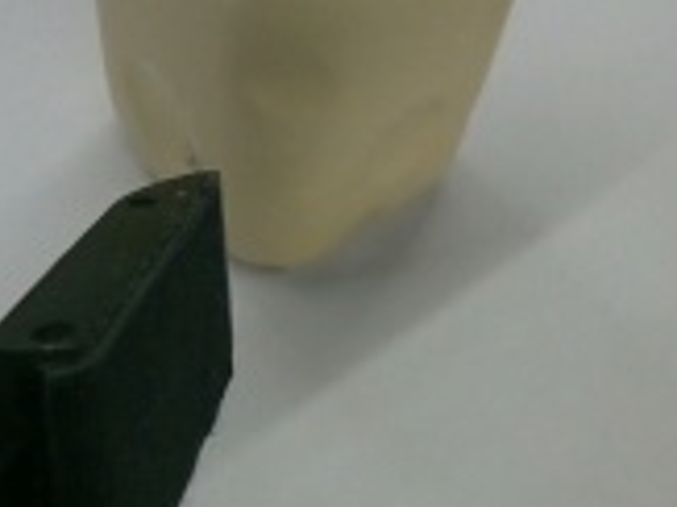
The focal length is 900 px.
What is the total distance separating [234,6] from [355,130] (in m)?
0.042

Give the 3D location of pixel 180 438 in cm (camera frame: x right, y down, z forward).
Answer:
(-1.4, 1.7, 8.9)

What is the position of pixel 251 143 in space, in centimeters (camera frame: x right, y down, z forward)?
(-1.9, -2.5, 20.3)

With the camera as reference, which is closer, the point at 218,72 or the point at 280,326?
the point at 218,72

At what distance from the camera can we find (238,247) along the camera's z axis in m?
0.245

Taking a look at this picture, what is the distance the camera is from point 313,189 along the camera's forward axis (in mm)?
215

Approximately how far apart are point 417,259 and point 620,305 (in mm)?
63

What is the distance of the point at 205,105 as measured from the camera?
203 millimetres

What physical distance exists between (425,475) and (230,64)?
11.4cm

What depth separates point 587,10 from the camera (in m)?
0.334

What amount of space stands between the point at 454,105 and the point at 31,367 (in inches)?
7.03

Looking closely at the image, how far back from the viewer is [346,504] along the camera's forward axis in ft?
0.743

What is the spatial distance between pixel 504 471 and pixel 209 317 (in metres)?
0.158

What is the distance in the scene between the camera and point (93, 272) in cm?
8.2

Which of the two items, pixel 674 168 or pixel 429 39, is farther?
pixel 674 168

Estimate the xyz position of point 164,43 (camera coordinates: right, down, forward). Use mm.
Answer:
(-38, -47, 203)

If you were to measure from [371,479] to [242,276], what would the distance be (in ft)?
0.218

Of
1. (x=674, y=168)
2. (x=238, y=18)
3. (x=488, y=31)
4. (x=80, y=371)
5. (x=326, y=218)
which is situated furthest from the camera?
(x=674, y=168)

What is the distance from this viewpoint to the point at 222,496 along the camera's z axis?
8.86 inches

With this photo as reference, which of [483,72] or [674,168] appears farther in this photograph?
[674,168]

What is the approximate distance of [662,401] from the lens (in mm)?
249

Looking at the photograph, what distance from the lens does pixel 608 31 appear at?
0.328m

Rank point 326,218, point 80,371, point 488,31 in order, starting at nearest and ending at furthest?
point 80,371 < point 488,31 < point 326,218
